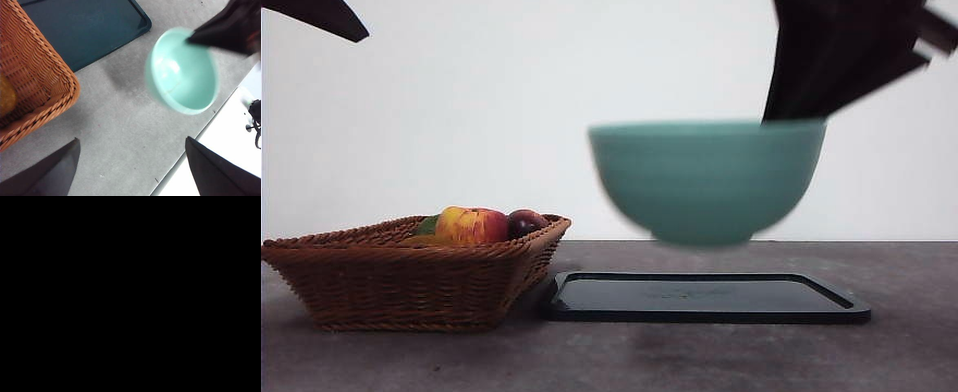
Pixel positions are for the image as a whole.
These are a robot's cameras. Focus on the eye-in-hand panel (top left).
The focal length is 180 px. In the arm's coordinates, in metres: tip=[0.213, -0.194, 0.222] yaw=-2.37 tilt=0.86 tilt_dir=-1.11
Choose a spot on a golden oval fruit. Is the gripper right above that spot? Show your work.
Golden oval fruit: at (6, 98)
Going straight down, the gripper lands at: (91, 169)
Offset right in the image ≈ -0.123 m
Offset up in the image ≈ 0.077 m
Image right, in the arm's axes = (cos(yaw), sin(yaw)) = (cos(-2.37), sin(-2.37)) = (-0.717, -0.697)
Image up, in the arm's axes = (-sin(yaw), cos(yaw)) = (0.697, -0.717)
Move = offset right × image right + offset up × image up = -0.123 × (-0.717, -0.697) + 0.077 × (0.697, -0.717) = (0.142, 0.031) m
New position = tip + move = (0.213, -0.194) + (0.142, 0.031) = (0.355, -0.163) m
Length of the move = √(0.142² + 0.031²) = 0.145 m
Lined up (within 0.02 m)? 0.145 ≥ 0.02, so no
